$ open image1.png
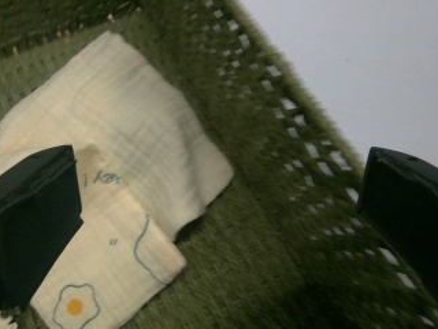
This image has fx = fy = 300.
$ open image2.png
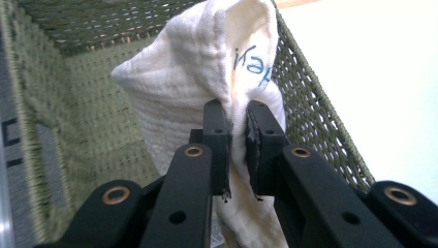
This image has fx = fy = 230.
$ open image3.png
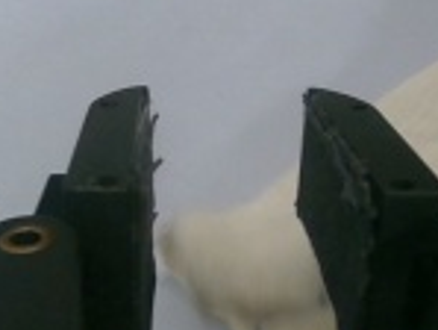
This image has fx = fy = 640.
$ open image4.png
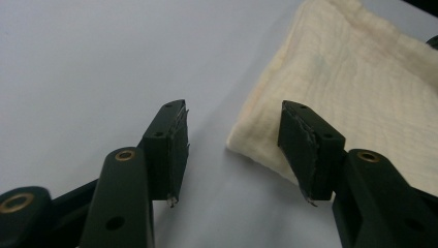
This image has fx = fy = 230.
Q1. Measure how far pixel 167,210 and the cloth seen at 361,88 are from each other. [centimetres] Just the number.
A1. 16.7

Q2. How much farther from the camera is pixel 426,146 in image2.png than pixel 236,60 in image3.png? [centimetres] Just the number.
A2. 7.6

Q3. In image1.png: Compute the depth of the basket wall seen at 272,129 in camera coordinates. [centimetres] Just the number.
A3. 17.4

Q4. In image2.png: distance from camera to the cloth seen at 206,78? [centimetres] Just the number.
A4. 10.9

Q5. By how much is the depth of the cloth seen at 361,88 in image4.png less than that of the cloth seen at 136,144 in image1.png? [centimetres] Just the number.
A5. 3.7

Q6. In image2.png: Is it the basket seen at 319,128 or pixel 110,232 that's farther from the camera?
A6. basket seen at 319,128

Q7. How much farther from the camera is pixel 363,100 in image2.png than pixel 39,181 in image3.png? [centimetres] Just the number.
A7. 11.6

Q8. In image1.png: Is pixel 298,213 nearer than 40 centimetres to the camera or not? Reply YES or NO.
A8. YES.

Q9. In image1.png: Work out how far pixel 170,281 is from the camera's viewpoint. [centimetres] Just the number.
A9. 20.1

